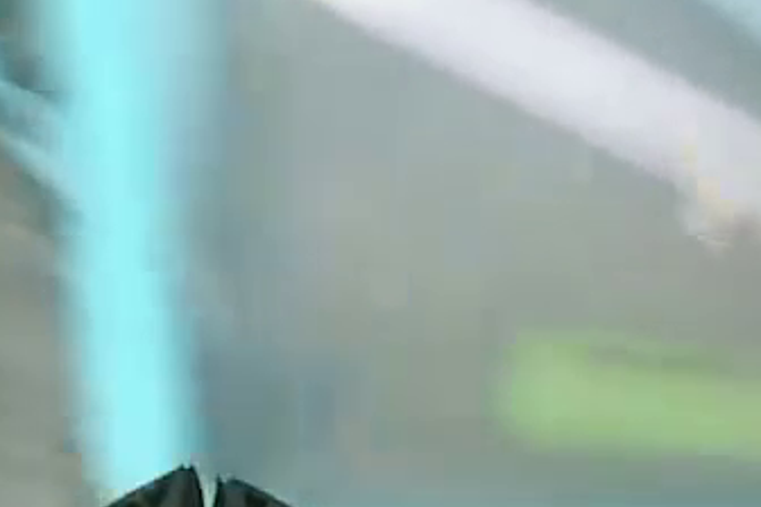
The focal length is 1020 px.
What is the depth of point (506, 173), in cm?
14.4
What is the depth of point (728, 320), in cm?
15.2
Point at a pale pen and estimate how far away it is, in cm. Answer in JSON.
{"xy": [558, 73], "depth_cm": 14.3}
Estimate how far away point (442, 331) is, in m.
0.15
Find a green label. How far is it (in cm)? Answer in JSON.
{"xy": [648, 399], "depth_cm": 15.4}
